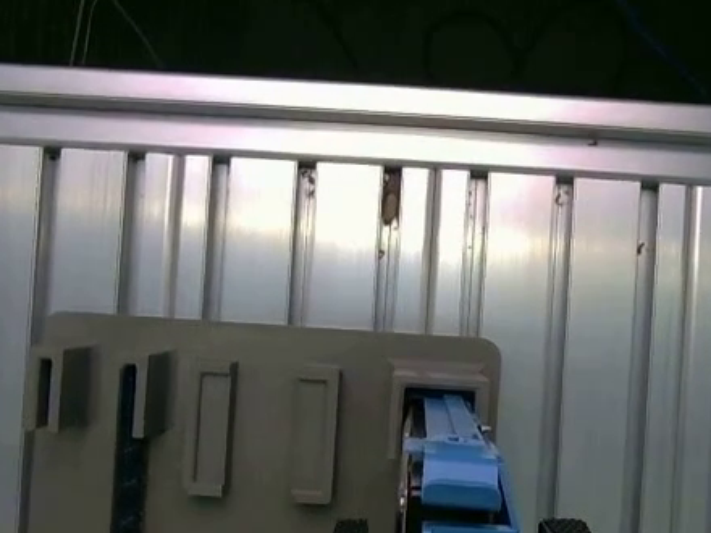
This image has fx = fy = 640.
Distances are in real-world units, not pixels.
(1) Q: distance between point (x=351, y=226) and point (x=39, y=299)? Tell me briefly.
Solution: The distance from point (x=351, y=226) to point (x=39, y=299) is 0.150 meters.
(2) What's the distance between point (x=391, y=423) and point (x=351, y=512)? Tell me briefly.
Solution: The distance from point (x=391, y=423) to point (x=351, y=512) is 0.057 meters.
(3) What is the distance between point (x=621, y=189) and point (x=280, y=209), measured point to point? Answer in a sentence.
Solution: Measured point to point, point (x=621, y=189) and point (x=280, y=209) are 0.159 meters apart.
(4) Please report the distance between the lens and point (x=39, y=299). Tell me briefly.
Solution: The depth of point (x=39, y=299) is 0.313 meters.
